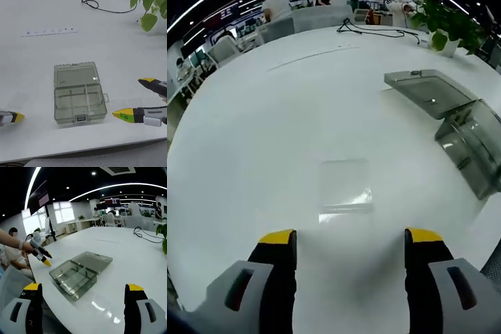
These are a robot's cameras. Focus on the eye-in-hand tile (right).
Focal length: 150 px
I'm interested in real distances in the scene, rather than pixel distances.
Euclidean distance the point at x=244, y=188 to the point at x=359, y=241:
14 centimeters
lens-to-point at x=359, y=123 distance:
18 centimeters
the point at x=467, y=230 camera range:
10 centimeters
